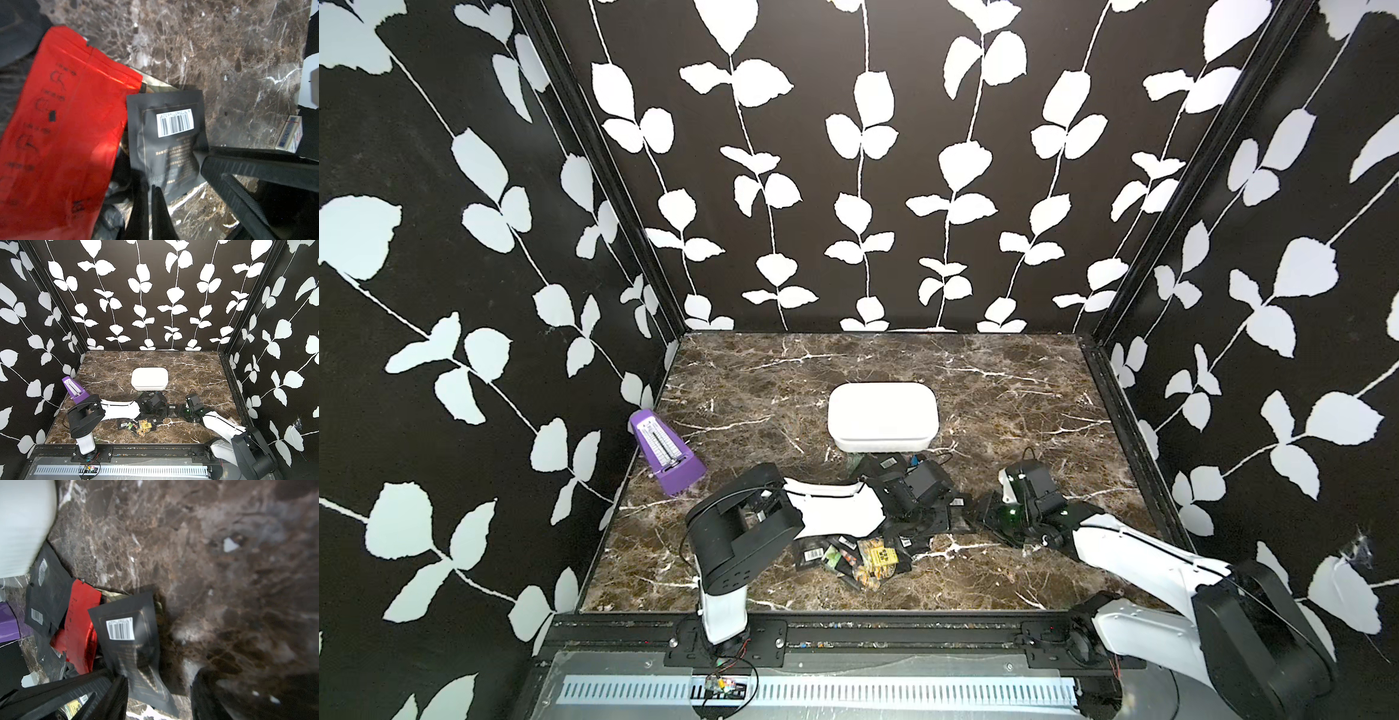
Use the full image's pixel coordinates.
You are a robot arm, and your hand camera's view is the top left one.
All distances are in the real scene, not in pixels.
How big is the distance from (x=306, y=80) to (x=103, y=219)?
1.841 ft

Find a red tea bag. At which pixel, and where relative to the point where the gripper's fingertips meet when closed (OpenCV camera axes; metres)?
(59, 135), offset (-0.045, -0.041, -0.032)

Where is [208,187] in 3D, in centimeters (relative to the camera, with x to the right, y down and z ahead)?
(6.1, 7.7, 17.1)

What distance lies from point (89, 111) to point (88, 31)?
0.04 metres

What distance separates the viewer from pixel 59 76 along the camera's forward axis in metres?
0.06

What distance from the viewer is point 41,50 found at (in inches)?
2.28

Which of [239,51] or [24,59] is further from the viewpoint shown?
[239,51]

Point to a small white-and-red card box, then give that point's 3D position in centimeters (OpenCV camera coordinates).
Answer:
(290,135), at (27.0, 2.9, 29.0)

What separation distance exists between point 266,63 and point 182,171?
215 millimetres

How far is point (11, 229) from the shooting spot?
57 mm

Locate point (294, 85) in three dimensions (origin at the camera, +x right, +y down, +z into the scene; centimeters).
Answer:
(30.3, -7.2, 31.2)

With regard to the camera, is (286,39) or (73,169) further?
(286,39)

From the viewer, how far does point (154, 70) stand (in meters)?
0.10

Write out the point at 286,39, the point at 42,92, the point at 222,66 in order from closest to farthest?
the point at 42,92 → the point at 222,66 → the point at 286,39

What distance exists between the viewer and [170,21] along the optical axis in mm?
105

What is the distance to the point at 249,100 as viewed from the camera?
197 millimetres

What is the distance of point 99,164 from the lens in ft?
0.24

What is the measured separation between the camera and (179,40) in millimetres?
113

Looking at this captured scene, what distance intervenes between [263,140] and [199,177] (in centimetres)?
19.7

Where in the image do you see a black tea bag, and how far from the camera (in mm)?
(166, 135), 98 mm
